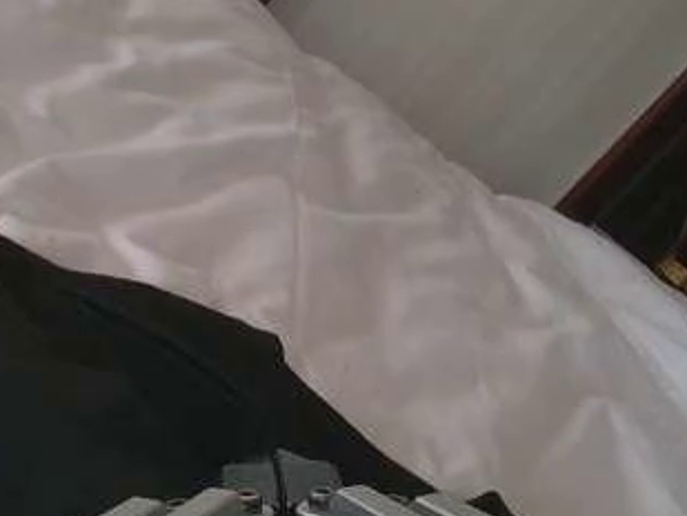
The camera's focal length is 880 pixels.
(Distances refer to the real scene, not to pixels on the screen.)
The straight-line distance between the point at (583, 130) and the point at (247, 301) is 3.48 metres.
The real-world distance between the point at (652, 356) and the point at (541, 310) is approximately 0.34 metres.
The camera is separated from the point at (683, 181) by 3.72 metres.
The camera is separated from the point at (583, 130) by 3.79 metres.
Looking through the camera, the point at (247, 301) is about 0.52 metres away.
